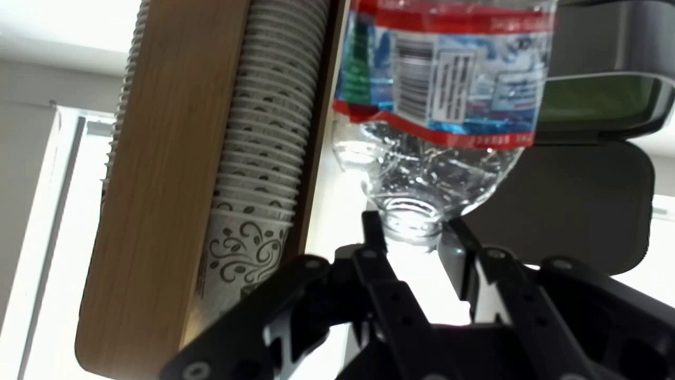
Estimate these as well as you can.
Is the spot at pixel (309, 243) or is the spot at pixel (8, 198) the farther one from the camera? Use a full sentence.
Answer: Between the spot at pixel (309, 243) and the spot at pixel (8, 198), the more distant from the lens is the spot at pixel (8, 198).
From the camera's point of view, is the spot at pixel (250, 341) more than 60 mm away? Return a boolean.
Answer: True
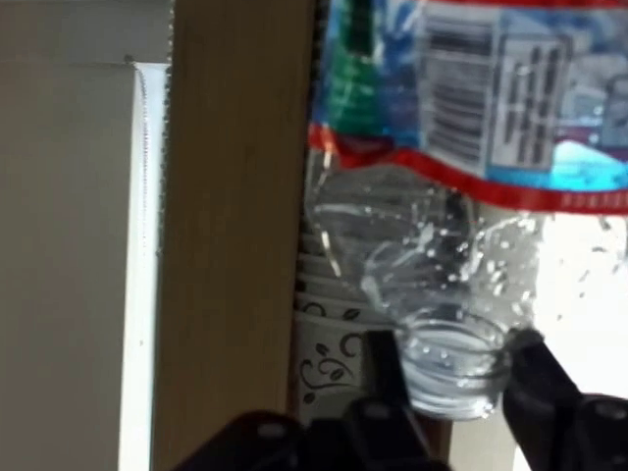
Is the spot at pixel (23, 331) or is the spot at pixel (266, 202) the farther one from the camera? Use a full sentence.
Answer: Between the spot at pixel (23, 331) and the spot at pixel (266, 202), the more distant from the lens is the spot at pixel (23, 331).
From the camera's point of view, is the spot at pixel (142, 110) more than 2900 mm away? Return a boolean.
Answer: False
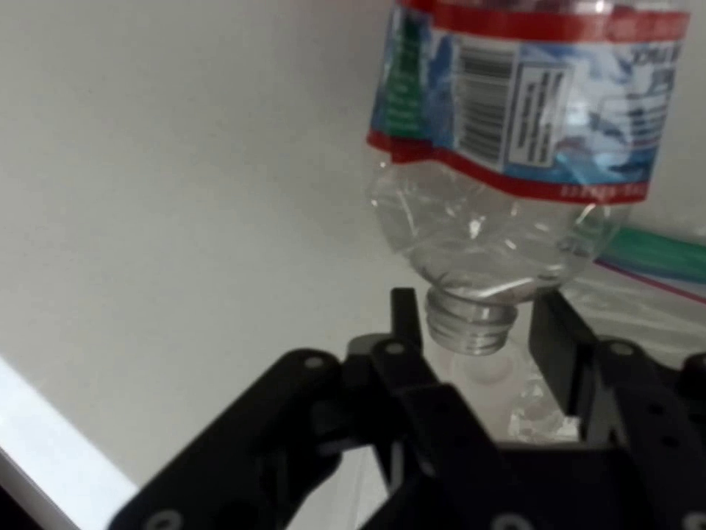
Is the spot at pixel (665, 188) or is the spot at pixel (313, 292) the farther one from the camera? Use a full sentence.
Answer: Between the spot at pixel (665, 188) and the spot at pixel (313, 292), the more distant from the lens is the spot at pixel (313, 292).
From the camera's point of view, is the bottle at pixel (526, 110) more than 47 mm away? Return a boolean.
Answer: True
